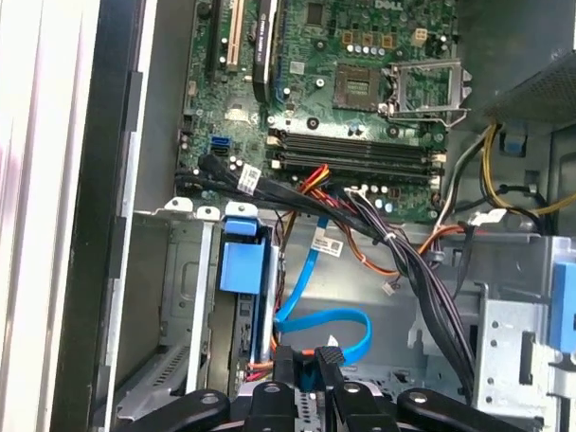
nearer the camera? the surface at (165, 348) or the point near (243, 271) the point near (243, 271)
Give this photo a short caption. Gripper over an open desktop computer
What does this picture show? It shows the inside of an open computer case, with a green circuit board, bundled cables and metal brackets, and a black gripper at the bottom edge.
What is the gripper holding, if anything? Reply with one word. Nothing
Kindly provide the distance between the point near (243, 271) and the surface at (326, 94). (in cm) 21.6 cm
